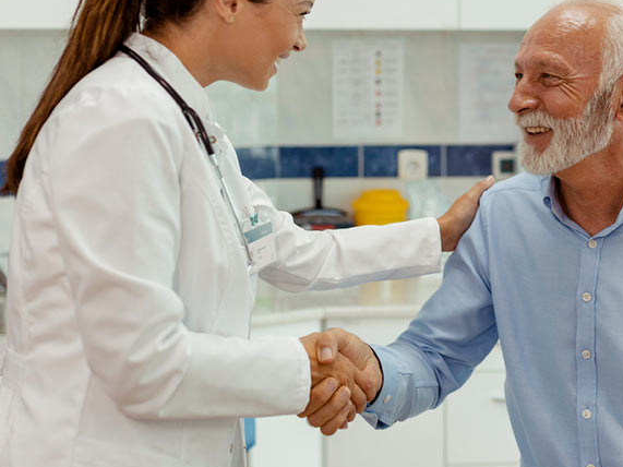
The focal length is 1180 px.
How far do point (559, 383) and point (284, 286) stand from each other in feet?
1.72

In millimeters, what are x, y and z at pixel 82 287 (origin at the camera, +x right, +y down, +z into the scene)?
(-275, 65, 1450)

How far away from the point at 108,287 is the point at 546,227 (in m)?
0.75

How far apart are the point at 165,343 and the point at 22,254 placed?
0.24 m

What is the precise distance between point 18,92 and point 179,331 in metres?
2.05

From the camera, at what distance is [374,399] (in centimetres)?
186

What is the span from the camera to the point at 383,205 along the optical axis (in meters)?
3.64

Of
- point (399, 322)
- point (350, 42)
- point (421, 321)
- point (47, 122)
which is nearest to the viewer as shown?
point (47, 122)

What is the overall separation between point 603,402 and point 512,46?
2.16 meters

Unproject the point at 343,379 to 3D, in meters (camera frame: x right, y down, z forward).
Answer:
(0.05, 0.22, 1.78)

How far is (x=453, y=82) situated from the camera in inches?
148

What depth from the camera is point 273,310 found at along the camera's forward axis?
3.06 metres

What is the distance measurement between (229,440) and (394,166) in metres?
2.22

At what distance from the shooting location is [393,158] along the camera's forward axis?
3792 millimetres

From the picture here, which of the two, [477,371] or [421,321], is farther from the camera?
[477,371]

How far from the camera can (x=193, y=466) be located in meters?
1.60

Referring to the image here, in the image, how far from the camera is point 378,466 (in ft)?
10.4

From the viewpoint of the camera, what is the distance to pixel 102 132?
1.45 meters

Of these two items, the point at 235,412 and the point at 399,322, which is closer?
the point at 235,412

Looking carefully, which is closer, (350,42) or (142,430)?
(142,430)

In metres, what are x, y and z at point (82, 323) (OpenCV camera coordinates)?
(-0.28, 0.11, 1.47)

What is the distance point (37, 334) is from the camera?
5.09 feet

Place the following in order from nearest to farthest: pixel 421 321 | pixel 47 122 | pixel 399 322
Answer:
1. pixel 47 122
2. pixel 421 321
3. pixel 399 322
